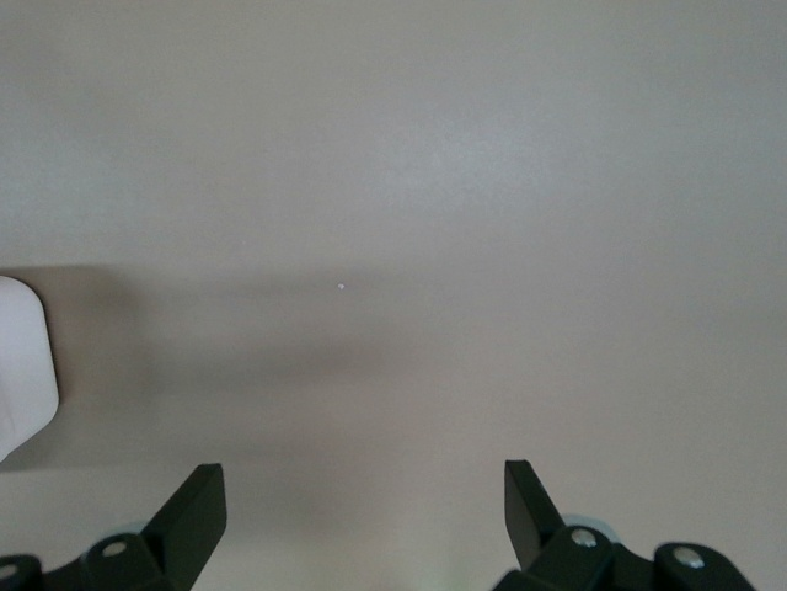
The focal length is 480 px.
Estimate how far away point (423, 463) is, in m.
0.61
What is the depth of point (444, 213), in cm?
55.5
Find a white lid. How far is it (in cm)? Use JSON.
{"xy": [28, 387], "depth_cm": 52.5}
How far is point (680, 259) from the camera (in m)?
0.56
